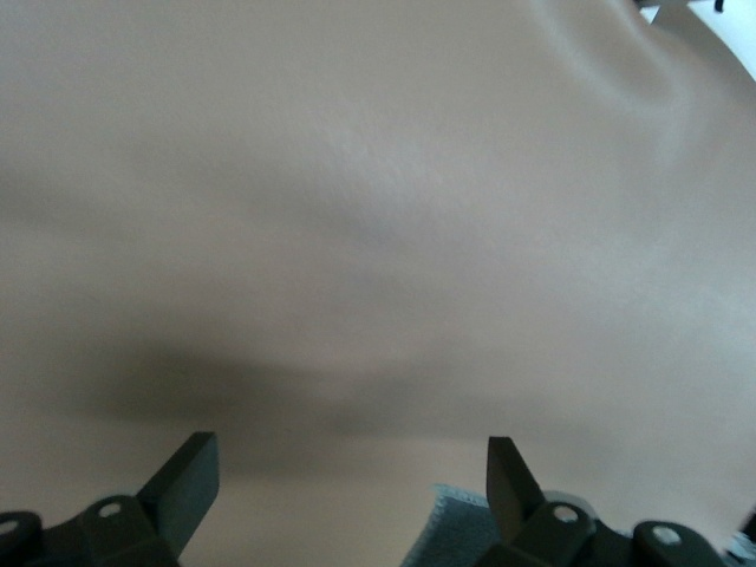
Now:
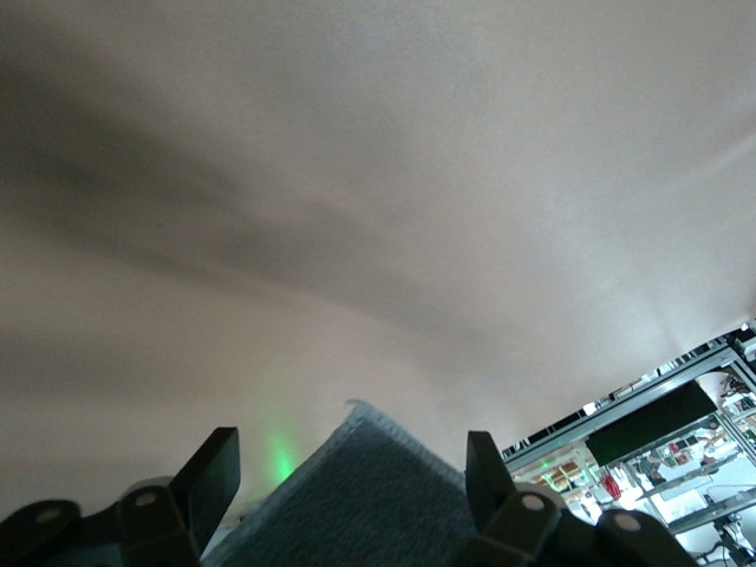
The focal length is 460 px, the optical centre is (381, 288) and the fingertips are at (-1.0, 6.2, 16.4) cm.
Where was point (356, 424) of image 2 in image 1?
[442, 505]
